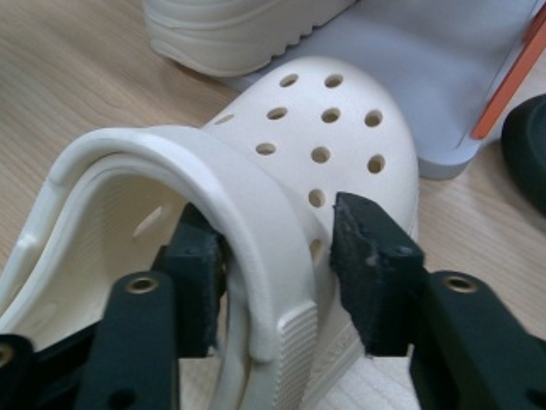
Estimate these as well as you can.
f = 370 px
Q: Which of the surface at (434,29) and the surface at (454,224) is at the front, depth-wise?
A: The surface at (454,224)
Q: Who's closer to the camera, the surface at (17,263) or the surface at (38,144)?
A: The surface at (17,263)
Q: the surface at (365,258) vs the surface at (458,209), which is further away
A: The surface at (458,209)
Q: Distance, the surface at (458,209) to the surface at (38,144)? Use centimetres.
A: Roughly 24.7 centimeters
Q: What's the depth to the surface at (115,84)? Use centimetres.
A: Roughly 25.0 centimeters
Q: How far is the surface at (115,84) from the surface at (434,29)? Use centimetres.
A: Roughly 23.0 centimeters
